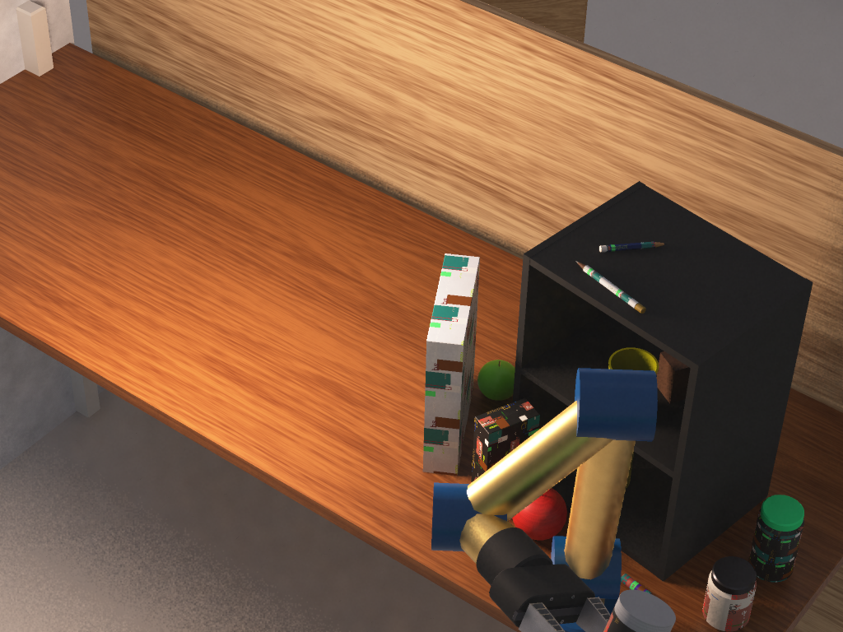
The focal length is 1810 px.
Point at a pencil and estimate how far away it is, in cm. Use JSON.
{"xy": [630, 246], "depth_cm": 251.5}
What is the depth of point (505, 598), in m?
2.10
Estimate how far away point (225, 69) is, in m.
3.52
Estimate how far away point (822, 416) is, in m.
2.89
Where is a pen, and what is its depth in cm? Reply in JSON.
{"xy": [612, 288], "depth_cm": 244.5}
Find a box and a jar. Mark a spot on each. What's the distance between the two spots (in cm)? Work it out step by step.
Box: pixel (450, 364), depth ≈ 262.5 cm
Jar: pixel (776, 538), depth ≈ 256.2 cm
Gap in the image plane ≈ 52.2 cm
Depth gap = 262.5 − 256.2 = 6.3 cm
Total distance = √(gap in the image plane² + depth gap²) = √(52.2² + 6.3²) = 52.6 cm
